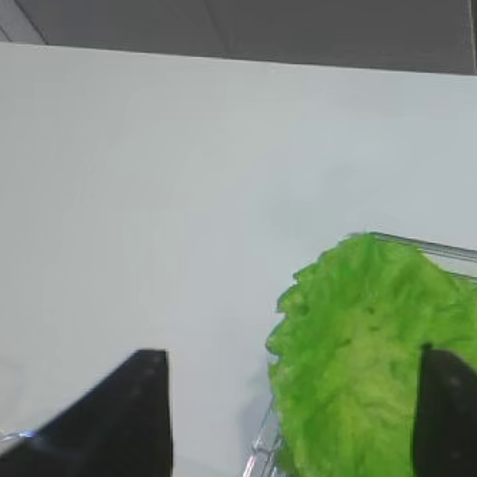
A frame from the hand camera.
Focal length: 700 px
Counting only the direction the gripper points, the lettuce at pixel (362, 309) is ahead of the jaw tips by 17.8 cm.
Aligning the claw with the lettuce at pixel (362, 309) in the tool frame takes 3.1 cm right and 6.0 cm down.
